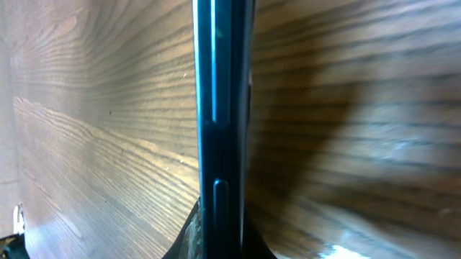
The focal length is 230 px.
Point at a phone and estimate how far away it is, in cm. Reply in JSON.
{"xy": [223, 16], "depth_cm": 4.8}
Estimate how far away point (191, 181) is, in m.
0.16
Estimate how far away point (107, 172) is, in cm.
24.7
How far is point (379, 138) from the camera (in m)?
0.09
